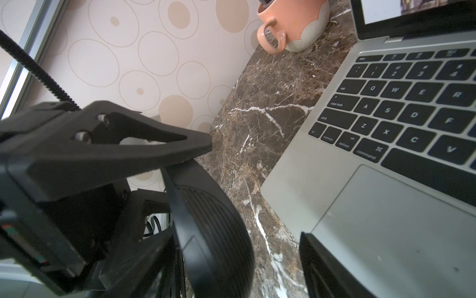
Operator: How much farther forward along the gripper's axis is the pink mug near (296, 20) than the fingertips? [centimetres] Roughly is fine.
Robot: 24 cm.
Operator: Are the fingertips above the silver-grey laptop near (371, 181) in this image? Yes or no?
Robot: No.
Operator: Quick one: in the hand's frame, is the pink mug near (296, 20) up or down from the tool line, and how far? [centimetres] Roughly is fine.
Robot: Up by 14 cm.
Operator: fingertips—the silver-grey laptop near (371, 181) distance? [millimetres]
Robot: 118 mm.
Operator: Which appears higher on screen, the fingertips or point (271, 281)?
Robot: The fingertips.
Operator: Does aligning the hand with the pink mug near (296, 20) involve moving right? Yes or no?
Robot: Yes.
